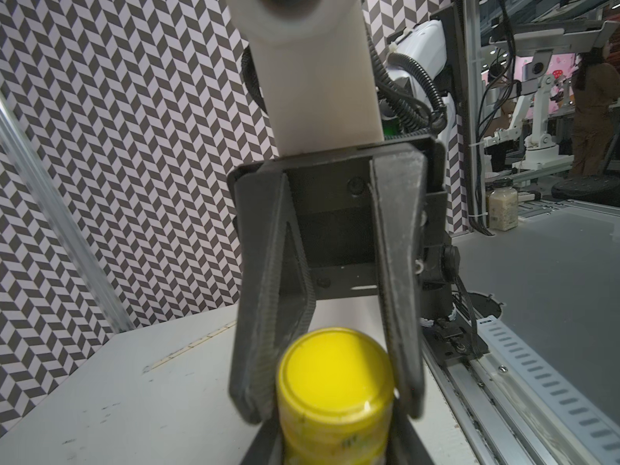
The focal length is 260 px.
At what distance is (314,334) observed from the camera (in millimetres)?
78

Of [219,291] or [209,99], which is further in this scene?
[219,291]

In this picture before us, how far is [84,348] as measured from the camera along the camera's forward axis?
24.31 inches

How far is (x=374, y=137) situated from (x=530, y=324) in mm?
391

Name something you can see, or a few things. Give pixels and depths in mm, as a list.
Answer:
- jar [331,443]: 57 mm
- lid [335,371]: 66 mm

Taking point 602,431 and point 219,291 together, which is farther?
point 219,291

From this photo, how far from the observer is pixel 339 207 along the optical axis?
0.113 meters

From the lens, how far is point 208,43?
0.581 m

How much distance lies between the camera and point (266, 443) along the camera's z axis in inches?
2.51

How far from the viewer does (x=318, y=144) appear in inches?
4.72

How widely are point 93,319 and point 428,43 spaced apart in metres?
0.874

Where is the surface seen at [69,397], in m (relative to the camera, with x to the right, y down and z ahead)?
(-0.459, 0.297, 0.502)

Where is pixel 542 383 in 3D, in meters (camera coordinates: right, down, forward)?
(0.257, 0.157, 0.264)

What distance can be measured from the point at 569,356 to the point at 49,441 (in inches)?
29.33

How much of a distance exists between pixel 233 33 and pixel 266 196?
622 mm

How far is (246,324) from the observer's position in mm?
71

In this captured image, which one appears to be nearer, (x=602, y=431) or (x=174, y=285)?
(x=602, y=431)

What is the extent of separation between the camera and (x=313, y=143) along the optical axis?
120mm
